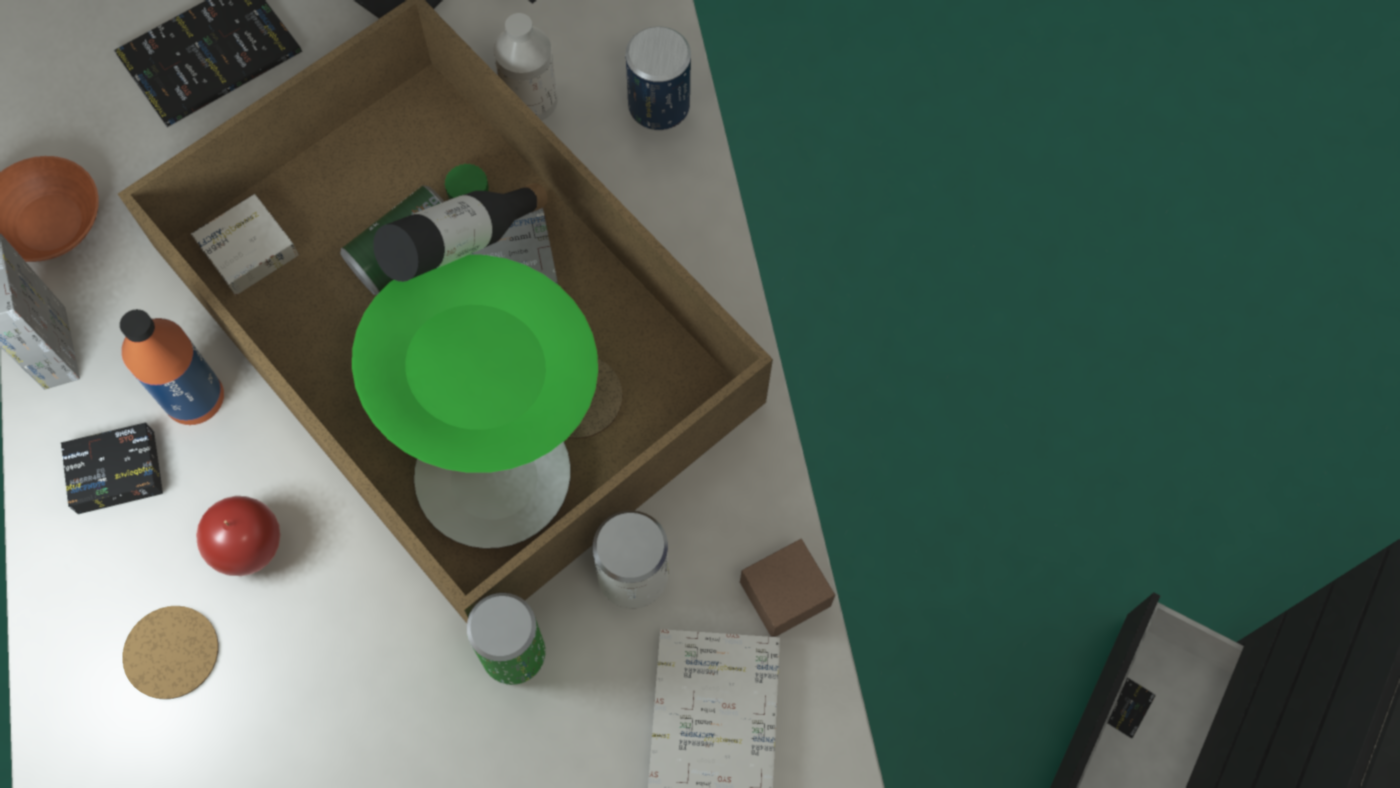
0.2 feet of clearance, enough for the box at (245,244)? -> No.
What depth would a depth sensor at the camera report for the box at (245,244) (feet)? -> 5.4
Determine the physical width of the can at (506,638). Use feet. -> 0.2
